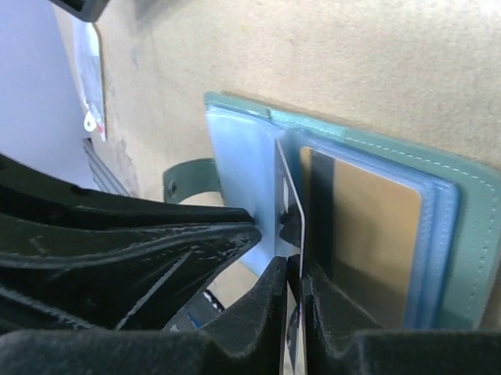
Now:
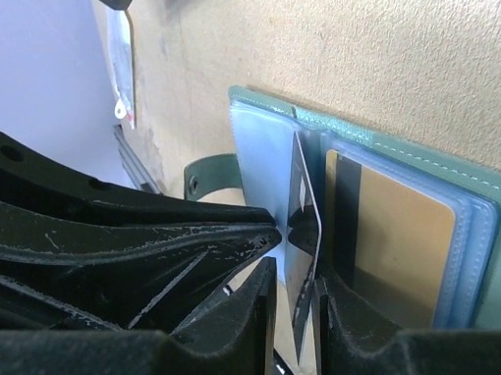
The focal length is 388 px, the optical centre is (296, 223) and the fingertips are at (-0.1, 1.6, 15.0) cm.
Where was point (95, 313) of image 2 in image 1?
[83, 317]
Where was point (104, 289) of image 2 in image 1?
[90, 292]
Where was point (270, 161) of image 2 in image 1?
[248, 163]
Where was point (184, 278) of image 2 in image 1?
[168, 279]
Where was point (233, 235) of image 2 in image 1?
[215, 234]
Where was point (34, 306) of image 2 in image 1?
[22, 311]
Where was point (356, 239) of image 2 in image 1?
[333, 231]
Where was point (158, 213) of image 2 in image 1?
[141, 216]
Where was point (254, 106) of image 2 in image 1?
[231, 110]
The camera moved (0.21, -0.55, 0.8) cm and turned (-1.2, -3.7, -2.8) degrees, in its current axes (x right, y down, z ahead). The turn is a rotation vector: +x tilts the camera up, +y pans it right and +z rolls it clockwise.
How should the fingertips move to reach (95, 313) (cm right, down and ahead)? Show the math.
In image 1: (83, 317)
Lens distortion: small
With the camera's turn undone = (83, 317) rotated by (1.2, 3.7, 2.8) degrees = (111, 296)
Shift in y = 296 − 313 = -17 px
Pixels from centre = 296 − 223 = 73 px
Depth = (focal length × move down − pixels from centre × move ahead) / shift = (388 × (-0.55) − 73 × 0.8) / (-17) = (-213.4 − 58.4) / (-17) = -271.8 / (-17) = 16.0 cm
Right of the camera = (x − centre x) × depth / focal length = (95 − 296) × 16.0 / 388 = -8.3 cm
Down from the camera = (y − centre y) × depth / focal length = (313 − 223) × 16.0 / 388 = 3.7 cm
From the fingertips = (right, down, depth) − fingertips = (-8.3, 3.7, 16.0) − (-0.1, 1.6, 15.0) = (-8.2, 2.1, 1.0) cm
Would the fingertips close on that exact spot? no
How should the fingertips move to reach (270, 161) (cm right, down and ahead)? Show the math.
In image 1: (248, 163)
Lens distortion: small
With the camera's turn undone = (248, 163) rotated by (1.2, 3.7, 2.8) degrees = (276, 153)
Shift in y = 153 − 161 = -8 px, too small to triangulate
Depth ≈ 17.1 cm
Right of the camera = (x − centre x) × depth / focal length = (270 − 296) × 17.1 / 388 = -1.1 cm
Down from the camera = (y − centre y) × depth / focal length = (161 − 223) × 17.1 / 388 = -2.7 cm
From the fingertips = (right, down, depth) − fingertips = (-1.1, -2.7, 17.1) − (-0.1, 1.6, 15.0) = (-1.0, -4.3, 2.1) cm
Would the fingertips close on that exact spot? no
